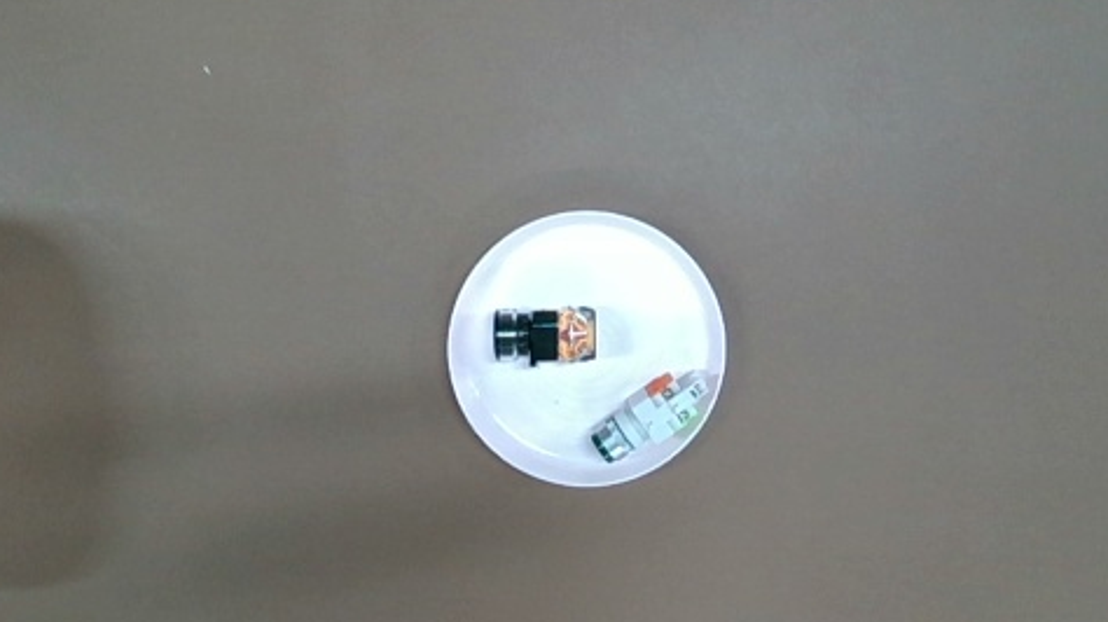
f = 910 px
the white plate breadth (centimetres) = 18.6
